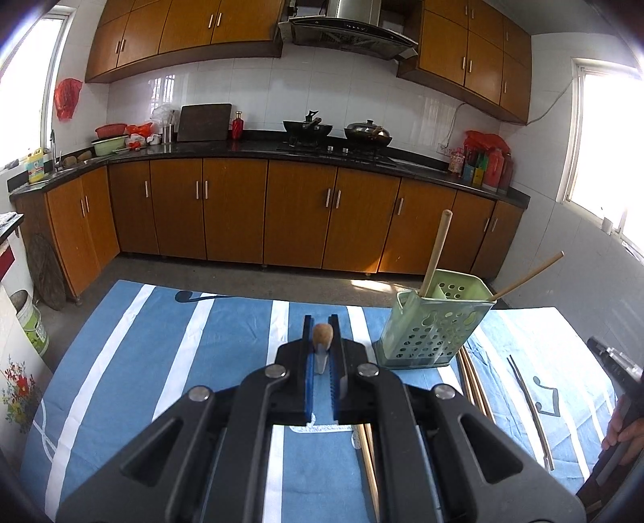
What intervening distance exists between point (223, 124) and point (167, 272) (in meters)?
1.126

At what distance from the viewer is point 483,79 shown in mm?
1123

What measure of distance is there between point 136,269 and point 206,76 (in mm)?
1530

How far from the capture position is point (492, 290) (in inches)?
70.72

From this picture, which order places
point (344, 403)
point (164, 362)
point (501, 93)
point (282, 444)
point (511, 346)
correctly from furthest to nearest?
1. point (501, 93)
2. point (511, 346)
3. point (164, 362)
4. point (282, 444)
5. point (344, 403)

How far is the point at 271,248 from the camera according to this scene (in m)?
1.510

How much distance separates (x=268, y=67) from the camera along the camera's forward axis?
137.1 centimetres

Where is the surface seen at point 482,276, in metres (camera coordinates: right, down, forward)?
(1.358, 0.114, 1.759)

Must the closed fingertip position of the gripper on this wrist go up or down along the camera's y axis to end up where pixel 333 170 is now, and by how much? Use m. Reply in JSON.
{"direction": "up", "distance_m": 0.536}

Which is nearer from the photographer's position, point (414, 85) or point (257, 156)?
point (257, 156)

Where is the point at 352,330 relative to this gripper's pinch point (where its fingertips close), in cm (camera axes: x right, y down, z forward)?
(5.2, 7.6, 26.4)

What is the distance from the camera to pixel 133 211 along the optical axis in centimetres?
127.3

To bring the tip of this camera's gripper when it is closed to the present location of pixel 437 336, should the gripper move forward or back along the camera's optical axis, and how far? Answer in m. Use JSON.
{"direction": "forward", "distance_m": 0.169}

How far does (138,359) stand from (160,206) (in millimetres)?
1358

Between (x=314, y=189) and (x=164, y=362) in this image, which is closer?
(x=164, y=362)

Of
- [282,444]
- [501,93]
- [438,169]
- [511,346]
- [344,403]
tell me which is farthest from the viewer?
[438,169]

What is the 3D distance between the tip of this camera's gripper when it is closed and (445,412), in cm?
8.4

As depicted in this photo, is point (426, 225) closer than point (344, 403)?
No

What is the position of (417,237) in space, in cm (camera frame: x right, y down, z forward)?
(63.4, -16.7, 153.6)

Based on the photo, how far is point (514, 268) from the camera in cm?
156.8

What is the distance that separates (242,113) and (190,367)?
1.824 m

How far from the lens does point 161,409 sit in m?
0.213

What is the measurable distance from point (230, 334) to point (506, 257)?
2164mm

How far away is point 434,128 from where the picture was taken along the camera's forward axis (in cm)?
166.5

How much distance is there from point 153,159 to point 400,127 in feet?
5.773

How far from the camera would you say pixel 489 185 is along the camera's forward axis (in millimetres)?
1561

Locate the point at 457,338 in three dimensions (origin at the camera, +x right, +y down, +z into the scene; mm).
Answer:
(197, 109, 306)
